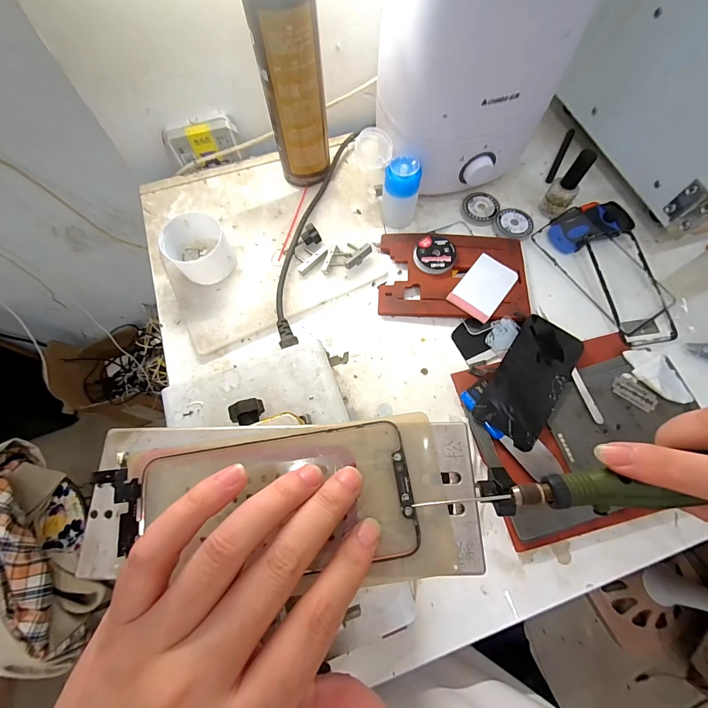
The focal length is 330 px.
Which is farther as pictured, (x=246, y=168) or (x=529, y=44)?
(x=246, y=168)

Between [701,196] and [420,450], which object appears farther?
[701,196]

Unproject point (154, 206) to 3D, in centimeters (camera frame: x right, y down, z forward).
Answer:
(-26.3, -19.5, 43.8)

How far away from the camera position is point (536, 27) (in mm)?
278

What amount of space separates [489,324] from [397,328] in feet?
0.33

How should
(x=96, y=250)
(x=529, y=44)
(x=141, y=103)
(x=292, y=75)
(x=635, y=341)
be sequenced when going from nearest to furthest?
(x=529, y=44) < (x=292, y=75) < (x=635, y=341) < (x=141, y=103) < (x=96, y=250)

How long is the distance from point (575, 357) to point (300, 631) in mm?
347

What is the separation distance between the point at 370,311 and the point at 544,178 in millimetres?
310

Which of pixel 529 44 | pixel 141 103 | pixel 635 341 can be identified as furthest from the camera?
pixel 141 103

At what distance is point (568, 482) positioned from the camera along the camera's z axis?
0.531 ft

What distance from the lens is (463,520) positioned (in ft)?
0.56

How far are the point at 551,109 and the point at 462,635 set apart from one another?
66.3cm

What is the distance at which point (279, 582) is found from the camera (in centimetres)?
12.7

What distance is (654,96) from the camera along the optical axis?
363 millimetres

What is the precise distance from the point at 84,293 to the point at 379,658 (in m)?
0.93

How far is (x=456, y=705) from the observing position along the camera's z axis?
0.26 m

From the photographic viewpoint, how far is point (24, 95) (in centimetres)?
48.9

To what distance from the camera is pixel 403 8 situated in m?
0.28

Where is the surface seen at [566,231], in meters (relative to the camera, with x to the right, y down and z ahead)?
(0.260, -0.151, 0.407)

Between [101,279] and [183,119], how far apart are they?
572mm

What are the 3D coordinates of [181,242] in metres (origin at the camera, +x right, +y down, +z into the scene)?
(-0.197, -0.128, 0.379)

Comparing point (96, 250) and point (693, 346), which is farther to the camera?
point (96, 250)

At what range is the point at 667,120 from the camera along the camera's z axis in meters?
0.36
